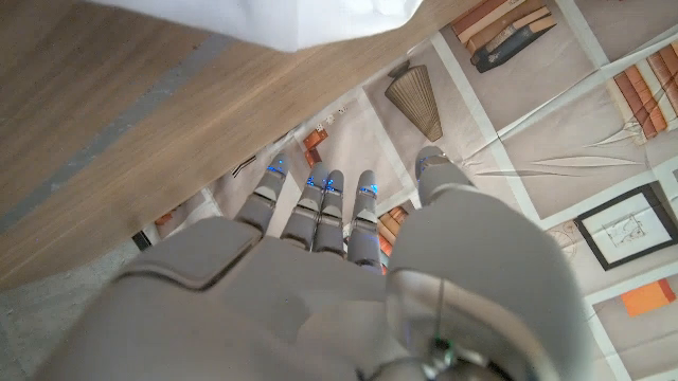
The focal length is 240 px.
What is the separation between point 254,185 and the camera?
1.611 feet

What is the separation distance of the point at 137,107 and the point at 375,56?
298mm

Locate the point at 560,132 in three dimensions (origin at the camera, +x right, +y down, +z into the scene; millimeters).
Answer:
(343, -96, 371)

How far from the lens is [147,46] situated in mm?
157

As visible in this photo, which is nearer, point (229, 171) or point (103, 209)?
point (103, 209)

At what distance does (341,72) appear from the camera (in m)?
0.34

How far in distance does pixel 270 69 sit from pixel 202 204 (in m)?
0.38

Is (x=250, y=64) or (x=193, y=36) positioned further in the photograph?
(x=250, y=64)

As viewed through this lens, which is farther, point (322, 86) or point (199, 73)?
point (322, 86)

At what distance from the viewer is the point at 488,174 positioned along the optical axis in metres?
0.40

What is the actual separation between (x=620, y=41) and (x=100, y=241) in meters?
0.92

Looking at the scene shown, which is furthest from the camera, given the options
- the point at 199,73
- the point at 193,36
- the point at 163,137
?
the point at 163,137

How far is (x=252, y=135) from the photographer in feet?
1.25

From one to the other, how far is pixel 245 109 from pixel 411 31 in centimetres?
25.7

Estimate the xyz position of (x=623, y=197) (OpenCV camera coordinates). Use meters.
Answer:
(0.435, -0.002, 0.365)

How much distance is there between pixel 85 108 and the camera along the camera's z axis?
0.572 feet

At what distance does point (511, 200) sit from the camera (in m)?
0.40

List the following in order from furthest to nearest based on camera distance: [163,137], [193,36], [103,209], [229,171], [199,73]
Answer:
[229,171] > [103,209] > [163,137] > [199,73] > [193,36]

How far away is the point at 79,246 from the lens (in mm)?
414

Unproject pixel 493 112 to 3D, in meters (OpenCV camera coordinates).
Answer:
(0.246, -0.131, 0.386)

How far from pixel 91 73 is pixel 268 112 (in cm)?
19.5

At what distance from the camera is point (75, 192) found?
10.37 inches

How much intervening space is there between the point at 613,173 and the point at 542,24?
0.24m
